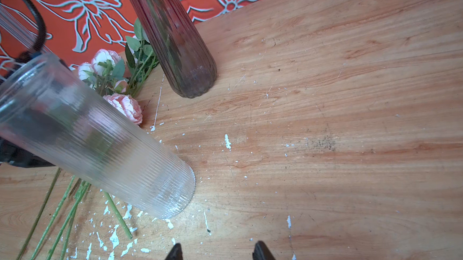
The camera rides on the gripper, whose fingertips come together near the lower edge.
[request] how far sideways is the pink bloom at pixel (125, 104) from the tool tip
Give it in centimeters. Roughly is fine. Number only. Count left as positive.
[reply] 18
